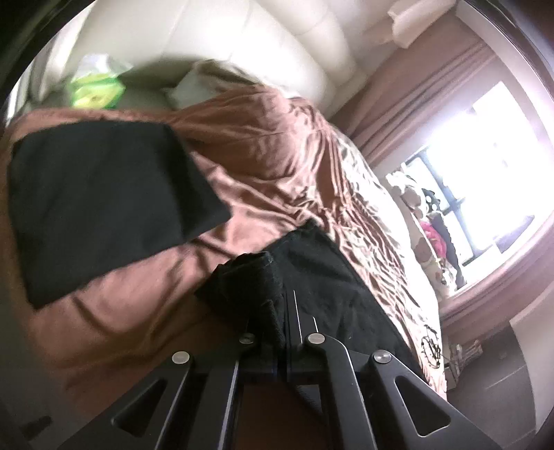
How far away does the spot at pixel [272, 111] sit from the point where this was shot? 426 mm
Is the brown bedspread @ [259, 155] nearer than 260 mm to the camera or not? Nope
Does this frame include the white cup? Nope
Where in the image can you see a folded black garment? [104, 207]
